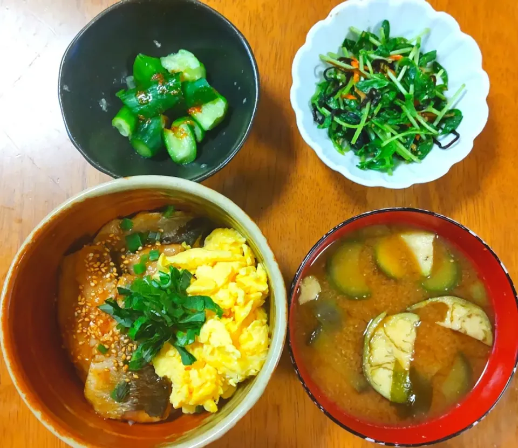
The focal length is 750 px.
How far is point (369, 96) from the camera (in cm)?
43.3
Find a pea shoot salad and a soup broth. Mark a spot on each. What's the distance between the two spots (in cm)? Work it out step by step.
Pea shoot salad: at (385, 100), depth ≈ 43.0 cm
Soup broth: at (420, 329), depth ≈ 41.2 cm
Difference across the image ≈ 12.9 cm
Depth difference = 43.0 - 41.2 = 1.8 cm
Straight-line distance = sqrt(difference across the image^2 + depth difference^2) = sqrt(12.9^2 + 1.8^2) = 13.0 cm
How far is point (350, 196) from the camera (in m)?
0.43
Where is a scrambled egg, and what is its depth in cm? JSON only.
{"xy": [217, 335], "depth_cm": 36.3}
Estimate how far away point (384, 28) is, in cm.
43.0
